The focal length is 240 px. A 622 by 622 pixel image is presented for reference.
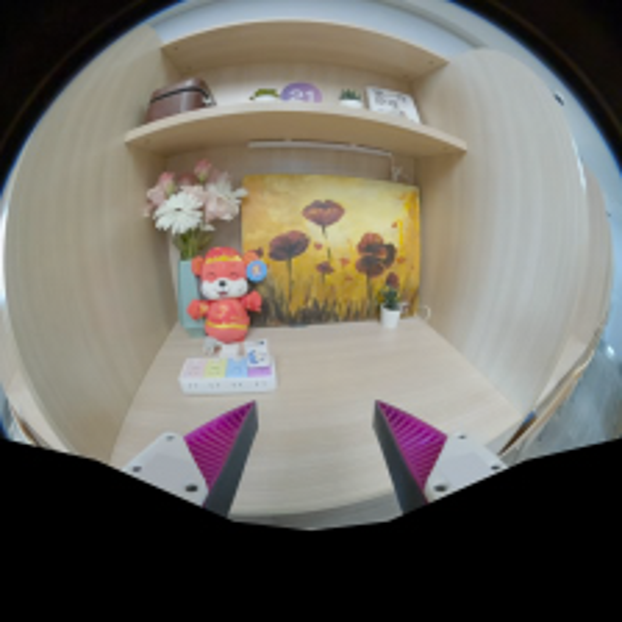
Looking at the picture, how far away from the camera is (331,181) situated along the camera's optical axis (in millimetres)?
571

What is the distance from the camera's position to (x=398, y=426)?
0.12 m

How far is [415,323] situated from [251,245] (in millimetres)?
508

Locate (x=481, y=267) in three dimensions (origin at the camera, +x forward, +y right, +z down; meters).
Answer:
(0.432, 0.375, -0.093)

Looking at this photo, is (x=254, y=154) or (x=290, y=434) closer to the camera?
(x=290, y=434)

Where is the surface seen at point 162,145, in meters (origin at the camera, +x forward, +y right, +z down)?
(0.381, -0.350, -0.386)

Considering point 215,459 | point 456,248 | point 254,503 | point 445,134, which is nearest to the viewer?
point 215,459

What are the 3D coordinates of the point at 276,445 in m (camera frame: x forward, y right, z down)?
(0.320, -0.053, 0.202)

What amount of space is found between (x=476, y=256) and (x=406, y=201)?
26.8 cm

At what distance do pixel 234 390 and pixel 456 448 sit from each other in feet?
1.31

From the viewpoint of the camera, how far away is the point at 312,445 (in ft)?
1.06

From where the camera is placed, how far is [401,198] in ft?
1.97

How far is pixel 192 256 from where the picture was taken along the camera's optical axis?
0.52 m

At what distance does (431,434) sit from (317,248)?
560mm

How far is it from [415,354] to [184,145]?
76.7cm

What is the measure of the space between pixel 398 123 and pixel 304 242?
375 millimetres

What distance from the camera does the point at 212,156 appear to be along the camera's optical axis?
52.7 cm

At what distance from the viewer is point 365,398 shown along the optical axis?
0.41 meters

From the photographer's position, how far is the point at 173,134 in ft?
1.09

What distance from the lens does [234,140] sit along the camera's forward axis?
1.564 feet

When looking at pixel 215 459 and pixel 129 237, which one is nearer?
pixel 215 459

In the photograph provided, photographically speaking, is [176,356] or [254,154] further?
[254,154]

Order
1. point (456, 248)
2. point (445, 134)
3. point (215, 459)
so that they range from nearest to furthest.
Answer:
point (215, 459) < point (445, 134) < point (456, 248)
